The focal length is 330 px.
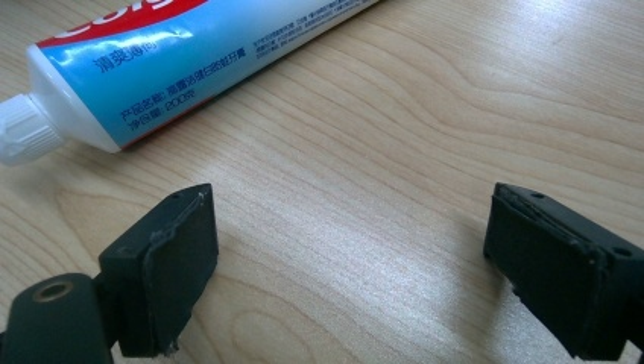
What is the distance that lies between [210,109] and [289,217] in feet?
0.185

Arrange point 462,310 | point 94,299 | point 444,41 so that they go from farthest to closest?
1. point 444,41
2. point 462,310
3. point 94,299

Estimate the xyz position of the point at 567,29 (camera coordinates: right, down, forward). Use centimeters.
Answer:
(11.3, -7.0, 15.0)

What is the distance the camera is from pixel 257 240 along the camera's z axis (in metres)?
0.106

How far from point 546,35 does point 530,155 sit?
6.9 cm

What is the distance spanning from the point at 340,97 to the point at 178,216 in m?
0.083

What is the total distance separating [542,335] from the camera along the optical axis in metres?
0.092

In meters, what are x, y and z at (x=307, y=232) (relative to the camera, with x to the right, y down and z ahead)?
(-0.004, 0.017, 0.107)

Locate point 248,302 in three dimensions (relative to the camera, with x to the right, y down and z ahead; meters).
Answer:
(-0.022, 0.036, 0.097)

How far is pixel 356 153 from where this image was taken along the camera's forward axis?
120 mm

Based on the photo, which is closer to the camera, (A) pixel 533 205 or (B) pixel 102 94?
(A) pixel 533 205

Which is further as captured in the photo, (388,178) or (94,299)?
(388,178)

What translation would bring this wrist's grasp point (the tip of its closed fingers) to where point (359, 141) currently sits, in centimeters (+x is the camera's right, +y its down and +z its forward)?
(0.5, -2.1, 1.0)

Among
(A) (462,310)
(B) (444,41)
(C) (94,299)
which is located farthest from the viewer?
(B) (444,41)

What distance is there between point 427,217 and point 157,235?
0.080 metres

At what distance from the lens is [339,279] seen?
10.0 cm

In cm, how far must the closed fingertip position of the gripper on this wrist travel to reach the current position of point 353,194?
0.3

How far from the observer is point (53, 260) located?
4.06 inches

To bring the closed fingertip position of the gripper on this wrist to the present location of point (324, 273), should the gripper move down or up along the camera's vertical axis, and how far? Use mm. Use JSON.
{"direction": "down", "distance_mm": 22}

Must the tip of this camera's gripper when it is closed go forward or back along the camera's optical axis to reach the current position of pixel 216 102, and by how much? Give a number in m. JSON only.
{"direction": "forward", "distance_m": 0.019}

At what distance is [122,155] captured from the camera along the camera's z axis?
0.121m

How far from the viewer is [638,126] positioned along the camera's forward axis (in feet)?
0.409

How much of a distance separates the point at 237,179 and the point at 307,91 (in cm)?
4.7

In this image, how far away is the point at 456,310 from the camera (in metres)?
0.095

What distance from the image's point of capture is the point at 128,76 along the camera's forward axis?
99mm

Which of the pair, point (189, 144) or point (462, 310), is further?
point (189, 144)
